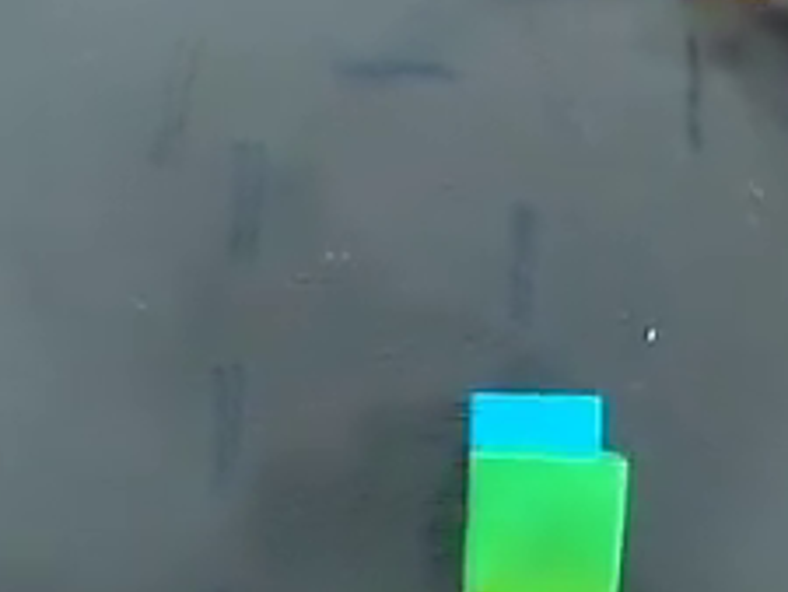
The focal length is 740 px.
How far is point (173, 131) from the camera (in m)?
0.22
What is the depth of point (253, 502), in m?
0.20
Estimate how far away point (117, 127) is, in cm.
21.9
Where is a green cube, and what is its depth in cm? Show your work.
Pixel: (544, 516)
Edge pixels: (467, 527), (621, 527)
Apparent span = 621 - 467 = 154 px
Real span: about 2.9 cm
Depth = focal length * real span / apparent span = 740 * 2.9 / 154 = 13.9 cm
